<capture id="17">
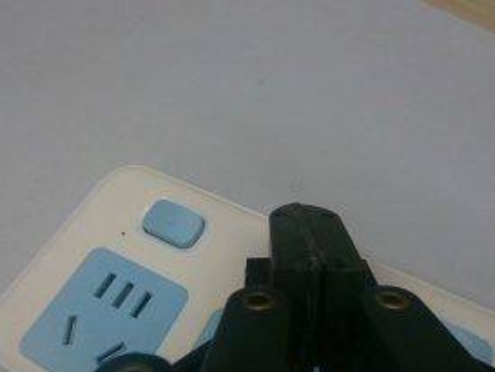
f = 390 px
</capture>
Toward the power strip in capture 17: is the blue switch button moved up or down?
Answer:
Down
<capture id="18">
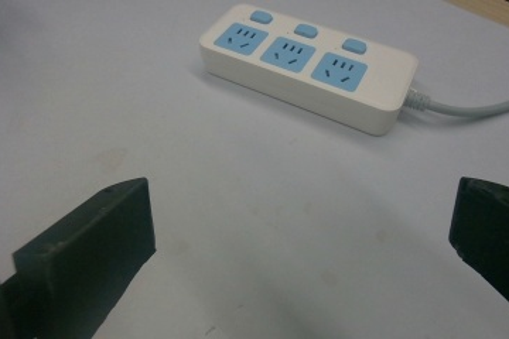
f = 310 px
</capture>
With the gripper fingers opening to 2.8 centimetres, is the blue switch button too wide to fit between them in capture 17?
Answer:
No
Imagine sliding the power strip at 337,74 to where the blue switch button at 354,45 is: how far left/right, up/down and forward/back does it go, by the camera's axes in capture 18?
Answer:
1.6 centimetres right; 2.7 centimetres up; 1.4 centimetres forward
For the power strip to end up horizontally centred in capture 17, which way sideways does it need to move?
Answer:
Right
